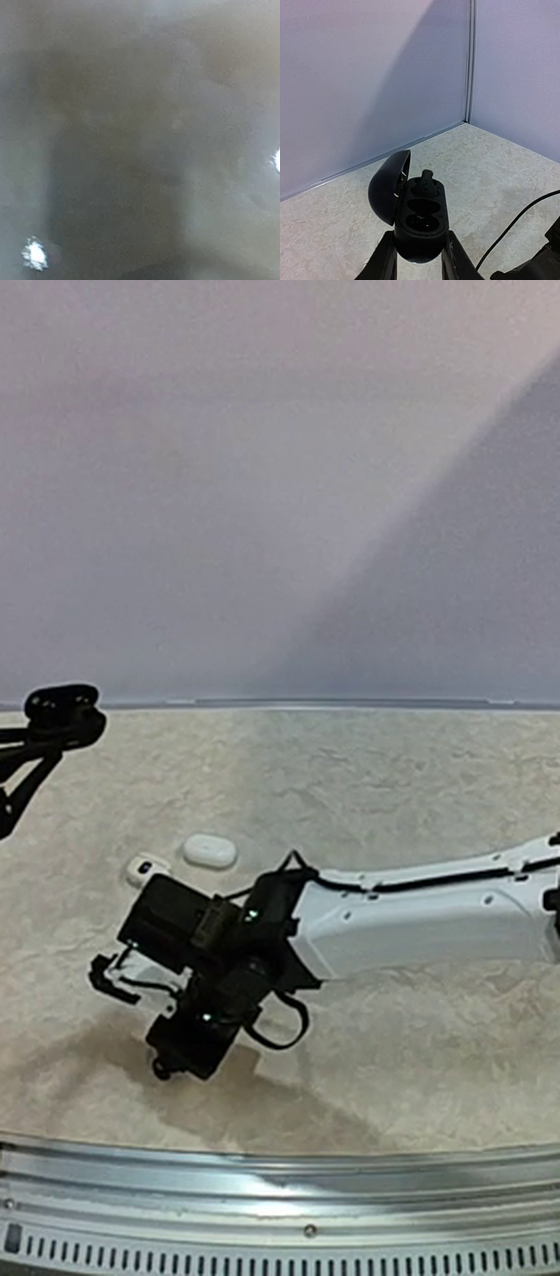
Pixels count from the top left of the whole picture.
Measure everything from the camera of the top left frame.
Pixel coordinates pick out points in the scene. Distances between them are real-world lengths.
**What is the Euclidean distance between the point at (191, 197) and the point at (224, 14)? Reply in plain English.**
Estimated: 51 mm.

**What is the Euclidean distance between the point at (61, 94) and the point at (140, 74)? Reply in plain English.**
Estimated: 23 mm.

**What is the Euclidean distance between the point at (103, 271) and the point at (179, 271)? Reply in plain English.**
Estimated: 21 mm.

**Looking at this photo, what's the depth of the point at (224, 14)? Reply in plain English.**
That's 100 mm.

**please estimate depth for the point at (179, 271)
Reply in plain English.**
It's about 95 mm away.

